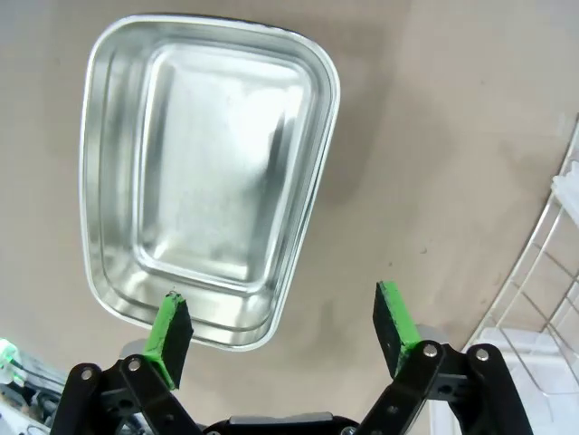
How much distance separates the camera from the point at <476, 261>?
22.4 cm
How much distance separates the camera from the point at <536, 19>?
15.2 cm
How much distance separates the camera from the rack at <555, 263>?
22.0 cm
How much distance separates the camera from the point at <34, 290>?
27.1 cm
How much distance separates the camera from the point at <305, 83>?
18.3 cm
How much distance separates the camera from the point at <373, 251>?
22.4 cm
